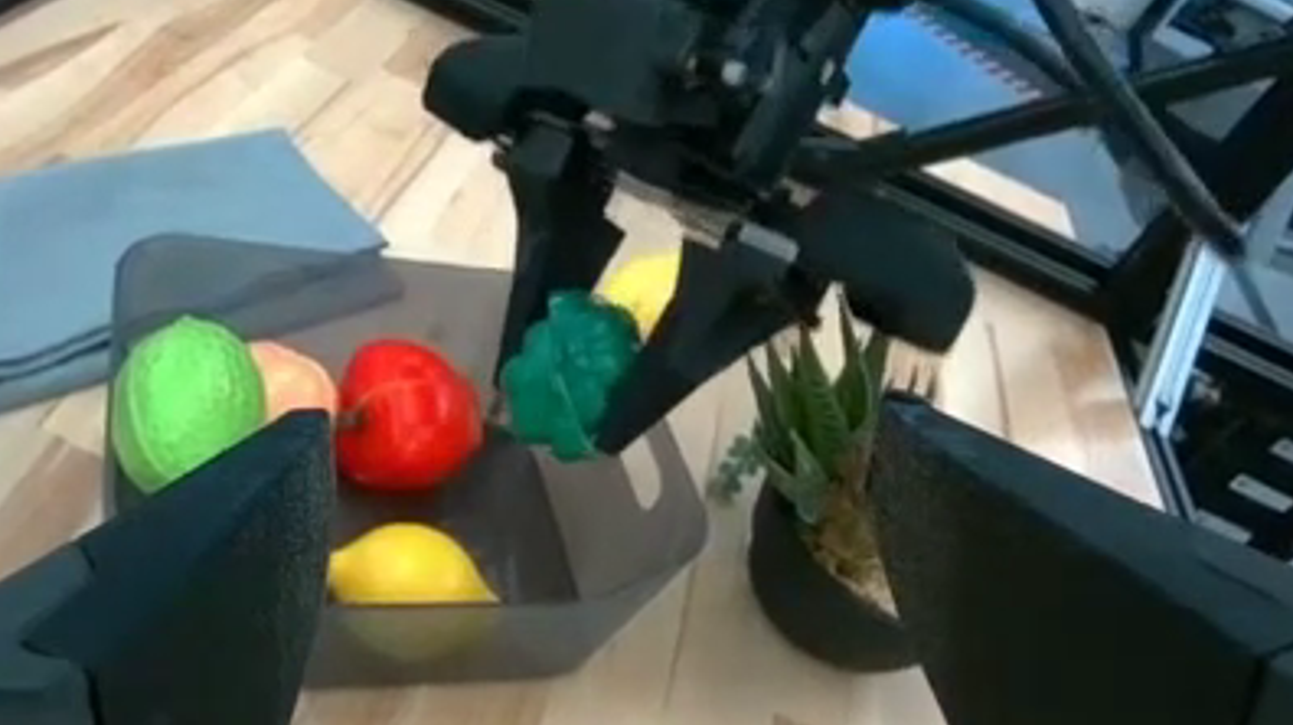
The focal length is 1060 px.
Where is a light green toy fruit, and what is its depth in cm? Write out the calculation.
Position in the image: (184, 396)
Edge pixels: (111, 438), (251, 354)
Size in pixels = √((251 - 111)² + (438 - 354)²) = 163 px
True size ≈ 5.1 cm
Distance = focal length × true size / size in pixels = 1060 × 5.1 / 163 = 33.2 cm
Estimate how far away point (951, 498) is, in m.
0.088
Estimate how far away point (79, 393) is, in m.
0.412
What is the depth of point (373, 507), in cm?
41.5
